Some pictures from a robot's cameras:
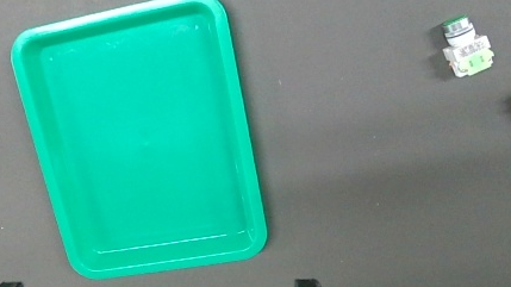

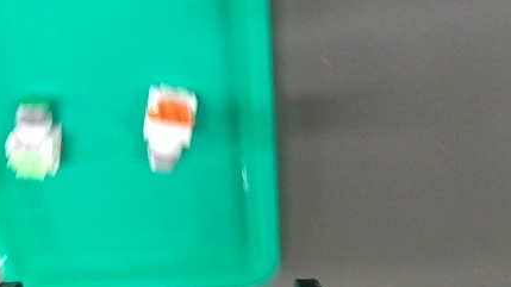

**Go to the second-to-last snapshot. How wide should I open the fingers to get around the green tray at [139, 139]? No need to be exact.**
26 centimetres

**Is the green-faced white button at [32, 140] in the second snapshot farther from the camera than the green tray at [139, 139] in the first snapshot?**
no

